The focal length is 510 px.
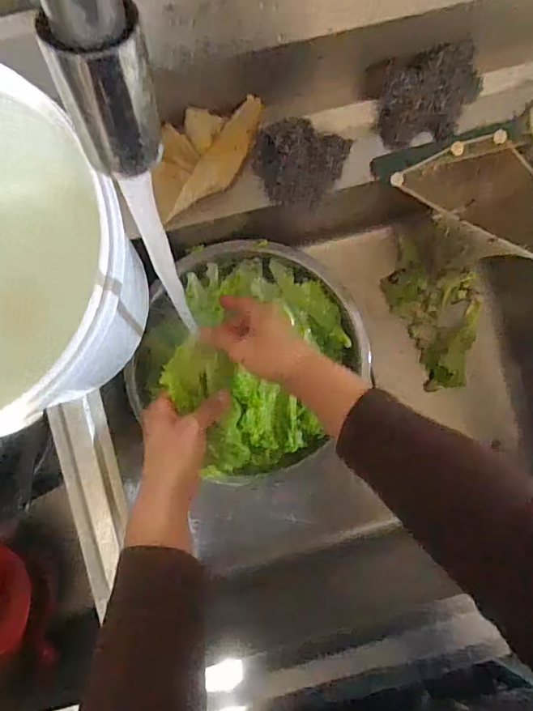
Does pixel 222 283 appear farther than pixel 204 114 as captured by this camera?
Yes

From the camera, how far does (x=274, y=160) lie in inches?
18.59

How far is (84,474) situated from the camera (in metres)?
0.478

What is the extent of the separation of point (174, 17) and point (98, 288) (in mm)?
219

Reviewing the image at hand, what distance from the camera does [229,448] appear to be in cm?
53.5

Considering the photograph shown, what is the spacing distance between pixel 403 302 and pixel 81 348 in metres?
0.510

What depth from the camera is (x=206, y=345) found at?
0.503 meters

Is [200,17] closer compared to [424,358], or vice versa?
[200,17]

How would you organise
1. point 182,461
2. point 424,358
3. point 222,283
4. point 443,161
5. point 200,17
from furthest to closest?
1. point 424,358
2. point 222,283
3. point 443,161
4. point 182,461
5. point 200,17

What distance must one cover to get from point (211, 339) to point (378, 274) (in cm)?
31.8

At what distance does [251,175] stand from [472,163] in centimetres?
22.8

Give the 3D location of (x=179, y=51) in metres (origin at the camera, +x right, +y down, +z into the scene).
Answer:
(-0.065, -0.226, 0.378)

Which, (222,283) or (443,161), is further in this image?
(222,283)

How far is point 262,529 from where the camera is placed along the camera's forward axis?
695 millimetres

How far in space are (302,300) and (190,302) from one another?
0.134 meters

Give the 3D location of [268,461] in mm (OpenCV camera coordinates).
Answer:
(2, 124, 594)

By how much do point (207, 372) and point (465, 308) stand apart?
0.403 m

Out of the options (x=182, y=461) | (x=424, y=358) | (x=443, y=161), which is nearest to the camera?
(x=182, y=461)

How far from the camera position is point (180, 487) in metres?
0.436

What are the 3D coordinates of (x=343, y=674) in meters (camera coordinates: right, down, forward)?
(0.074, 0.303, 0.484)

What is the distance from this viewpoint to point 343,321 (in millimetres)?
606

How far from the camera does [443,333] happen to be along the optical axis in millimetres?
715

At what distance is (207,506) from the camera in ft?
2.318
